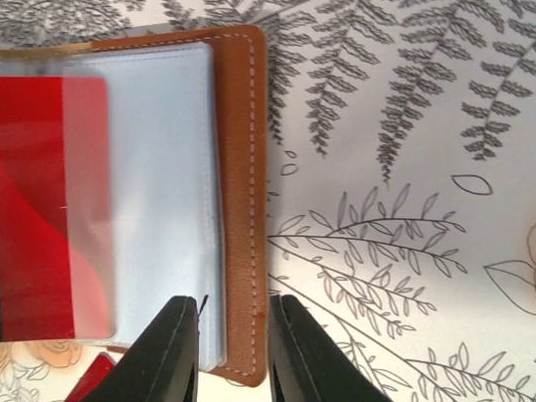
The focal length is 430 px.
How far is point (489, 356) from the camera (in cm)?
10.6
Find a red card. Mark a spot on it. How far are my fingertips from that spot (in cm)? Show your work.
Where the fingertips would meet: at (239, 319), depth ≈ 9.5 cm
Red card: at (16, 127), depth ≈ 13.0 cm
Ahead = object depth - fingertip depth = 13.0 - 9.5 = 3.5 cm
Right of the fingertips ≈ -6.7 cm
Down from the fingertips ≈ -4.6 cm
Total distance = sqrt(ahead^2 + right^2 + down^2) = sqrt(3.5^2 + (-6.7)^2 + (-4.6)^2) = 8.8 cm
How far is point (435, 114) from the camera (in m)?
0.106
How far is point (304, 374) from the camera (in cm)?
6.1
